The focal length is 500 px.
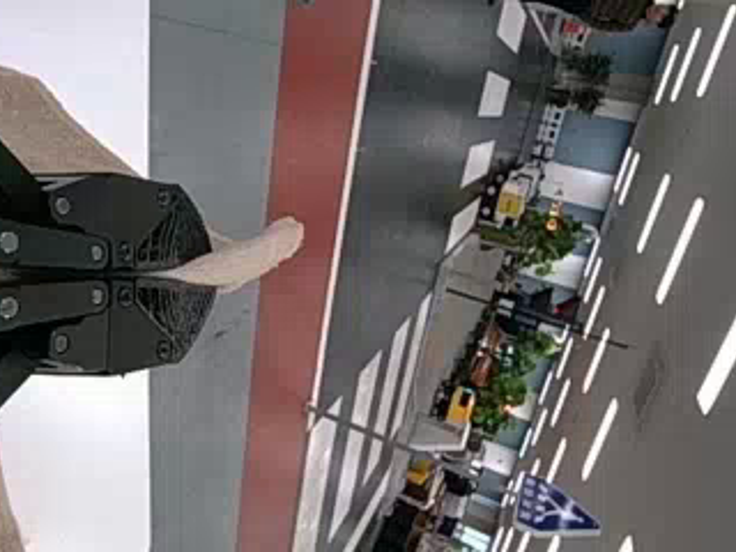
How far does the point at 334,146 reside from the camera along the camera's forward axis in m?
2.871

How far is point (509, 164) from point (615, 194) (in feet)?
13.983

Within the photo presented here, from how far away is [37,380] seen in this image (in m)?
0.511

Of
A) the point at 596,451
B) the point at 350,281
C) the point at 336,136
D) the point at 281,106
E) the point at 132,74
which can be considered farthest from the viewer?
the point at 596,451

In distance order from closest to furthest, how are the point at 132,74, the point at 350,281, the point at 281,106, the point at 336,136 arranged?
the point at 132,74 → the point at 281,106 → the point at 336,136 → the point at 350,281

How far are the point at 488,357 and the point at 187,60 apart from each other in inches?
460.13

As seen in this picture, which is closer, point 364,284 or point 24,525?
point 24,525

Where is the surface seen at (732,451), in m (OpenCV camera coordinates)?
(2.303, 1.112, 3.064)

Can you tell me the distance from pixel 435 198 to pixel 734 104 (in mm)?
3435

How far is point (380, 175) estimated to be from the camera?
146.04 inches

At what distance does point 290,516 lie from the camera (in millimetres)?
4077

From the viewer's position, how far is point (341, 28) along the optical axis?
2540 millimetres

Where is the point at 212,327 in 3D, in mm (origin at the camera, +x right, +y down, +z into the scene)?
(-695, 232, 2250)

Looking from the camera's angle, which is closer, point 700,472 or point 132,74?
point 132,74

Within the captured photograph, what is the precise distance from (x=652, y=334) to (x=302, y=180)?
16.282 ft

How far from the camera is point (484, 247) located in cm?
922.7

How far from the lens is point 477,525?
15.297 m

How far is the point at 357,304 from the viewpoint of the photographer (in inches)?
160.11

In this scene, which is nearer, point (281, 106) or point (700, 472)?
point (281, 106)

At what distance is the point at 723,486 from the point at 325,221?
2981mm

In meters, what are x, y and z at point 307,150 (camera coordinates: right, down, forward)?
(-0.314, -0.651, 2.588)

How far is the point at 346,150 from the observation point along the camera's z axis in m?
3.012

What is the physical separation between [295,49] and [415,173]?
94.87 inches
